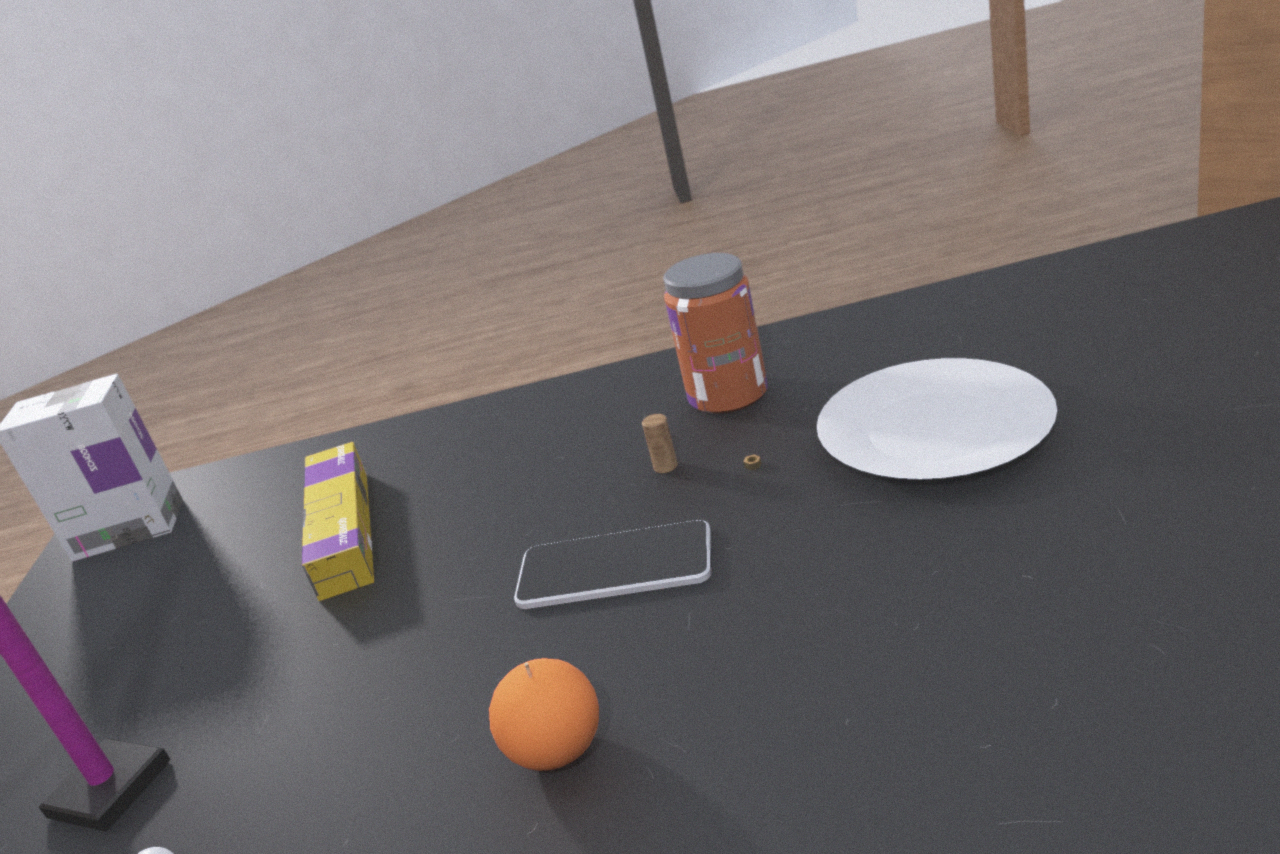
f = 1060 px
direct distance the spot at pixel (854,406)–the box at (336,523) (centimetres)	46.1
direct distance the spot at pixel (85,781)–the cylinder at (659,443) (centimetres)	49.6
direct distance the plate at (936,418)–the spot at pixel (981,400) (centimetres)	4.5
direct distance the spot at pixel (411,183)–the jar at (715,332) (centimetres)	359.9
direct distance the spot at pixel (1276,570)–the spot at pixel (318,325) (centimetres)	317.8
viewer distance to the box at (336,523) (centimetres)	90.8
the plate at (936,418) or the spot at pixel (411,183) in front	plate at (936,418)
